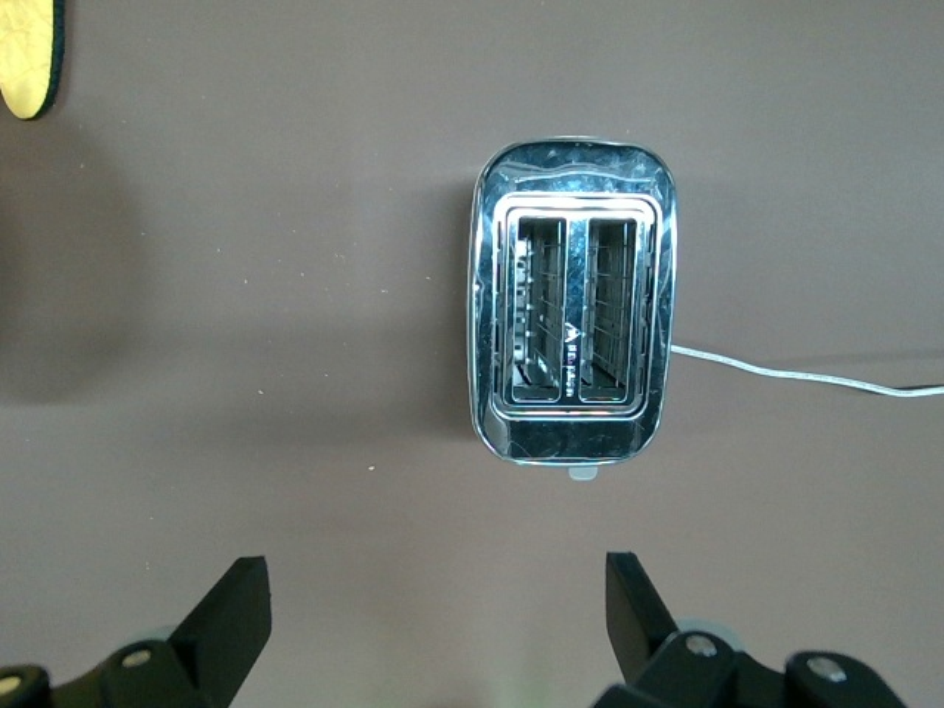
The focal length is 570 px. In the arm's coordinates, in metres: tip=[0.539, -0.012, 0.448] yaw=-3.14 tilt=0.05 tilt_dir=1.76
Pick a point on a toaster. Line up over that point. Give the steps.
Toaster: at (573, 342)
Spot straight below the gripper: (457, 343)
Error right in the image ≈ 0.090 m
Error up in the image ≈ 0.025 m
Image right, in the arm's axes = (cos(yaw), sin(yaw)) = (cos(-3.14), sin(-3.14)) = (-1.000, -0.002)
Image up, in the arm's axes = (-sin(yaw), cos(yaw)) = (0.002, -1.000)
Move = error right * image right + error up * image up = 0.090 * (-1.000, -0.002) + 0.025 * (0.002, -1.000) = (-0.090, -0.025) m
New position = tip + move = (0.539, -0.012) + (-0.090, -0.025) = (0.449, -0.037) m
Distance to move = sqrt((-0.090)^2 + (-0.025)^2) = 0.093 m
Lined up before moving (within 0.02 m)? 0.093 >= 0.02, so no
